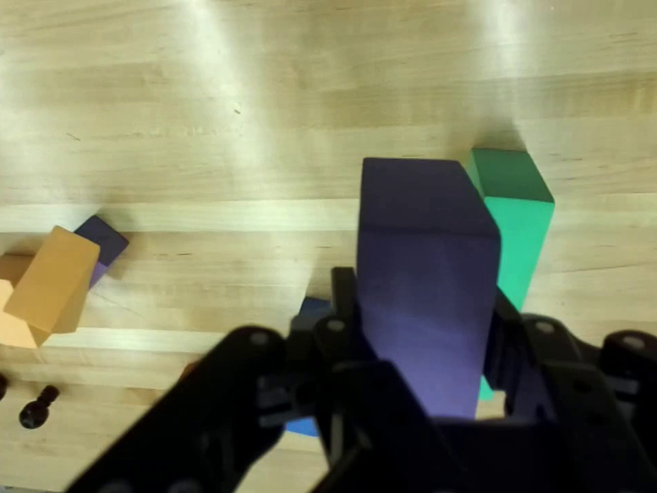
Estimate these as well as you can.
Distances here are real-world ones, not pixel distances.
The point at [248, 302] to the point at [645, 311], how far?
About 30.8 centimetres.
Is the point at [261, 134] or the point at [248, 302] the nearer one?
The point at [261, 134].
If I'm looking through this camera, how far away is the point at [645, 311]?
About 37.4 centimetres.
